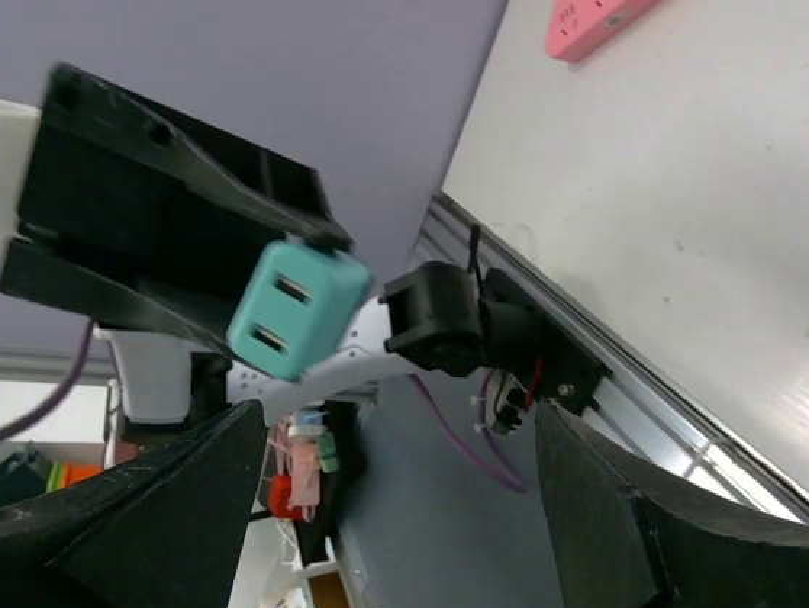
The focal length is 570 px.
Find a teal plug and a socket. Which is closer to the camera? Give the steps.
Teal plug: at (305, 293), depth ≈ 17.5 cm
Socket: at (585, 25), depth ≈ 48.4 cm
Comparison: 17.5 < 48.4
Closer: teal plug
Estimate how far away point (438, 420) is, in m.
0.649
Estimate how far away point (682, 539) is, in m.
0.066
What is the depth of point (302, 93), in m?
0.653
